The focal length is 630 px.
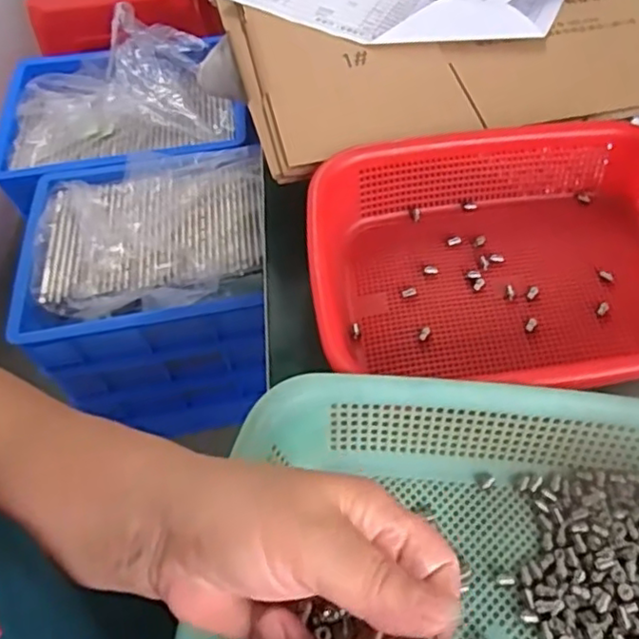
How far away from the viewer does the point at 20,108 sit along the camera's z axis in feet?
3.74

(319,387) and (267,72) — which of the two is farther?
(267,72)

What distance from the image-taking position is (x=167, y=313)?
2.959 feet

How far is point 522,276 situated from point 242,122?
72.1 centimetres

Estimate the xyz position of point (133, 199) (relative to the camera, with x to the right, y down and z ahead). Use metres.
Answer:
(-0.288, -0.194, 1.013)

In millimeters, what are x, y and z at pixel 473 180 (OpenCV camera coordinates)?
(127, -115, 502)

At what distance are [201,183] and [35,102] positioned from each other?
0.38 meters

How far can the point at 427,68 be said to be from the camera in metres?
0.53

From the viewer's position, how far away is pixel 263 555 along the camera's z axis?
0.841ft

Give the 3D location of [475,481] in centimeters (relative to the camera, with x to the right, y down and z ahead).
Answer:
(9.9, 9.8, 41.0)

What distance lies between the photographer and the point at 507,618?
1.216ft

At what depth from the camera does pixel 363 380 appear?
374 mm

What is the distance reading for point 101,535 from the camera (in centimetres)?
29.6

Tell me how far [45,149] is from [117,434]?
93.9 cm

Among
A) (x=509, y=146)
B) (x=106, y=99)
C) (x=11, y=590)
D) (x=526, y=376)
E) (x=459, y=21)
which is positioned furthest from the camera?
(x=106, y=99)

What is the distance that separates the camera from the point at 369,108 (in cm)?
52.9

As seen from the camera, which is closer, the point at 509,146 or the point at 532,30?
the point at 509,146

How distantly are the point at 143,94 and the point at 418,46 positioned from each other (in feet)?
2.15

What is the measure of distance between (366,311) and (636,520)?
219 mm

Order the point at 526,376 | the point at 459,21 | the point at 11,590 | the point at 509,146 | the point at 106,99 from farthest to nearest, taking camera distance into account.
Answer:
1. the point at 106,99
2. the point at 459,21
3. the point at 509,146
4. the point at 526,376
5. the point at 11,590

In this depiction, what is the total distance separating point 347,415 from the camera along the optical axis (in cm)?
38.3

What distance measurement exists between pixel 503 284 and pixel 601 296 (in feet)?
0.24

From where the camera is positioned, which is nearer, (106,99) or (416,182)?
(416,182)
